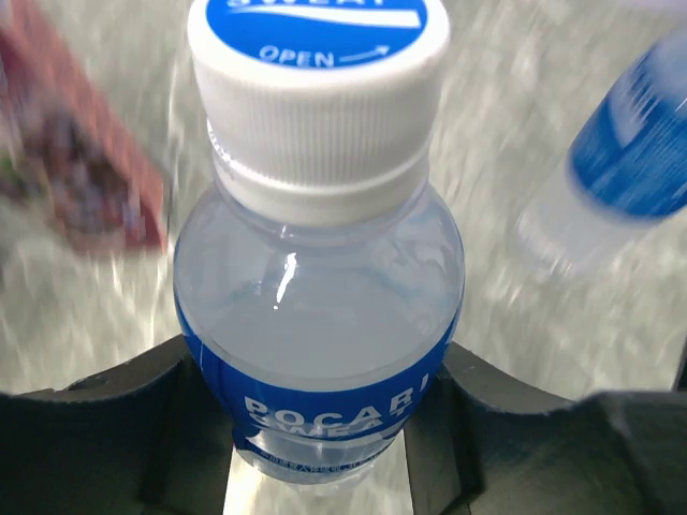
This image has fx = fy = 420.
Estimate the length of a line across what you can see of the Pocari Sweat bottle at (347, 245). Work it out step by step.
Real span ≈ 5.6 cm
Opposite edges: (177, 245), (461, 245)
Apparent span = 461 - 177 = 284 px
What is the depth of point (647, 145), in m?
0.182
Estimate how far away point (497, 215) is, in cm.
32.8
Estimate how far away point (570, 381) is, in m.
0.277
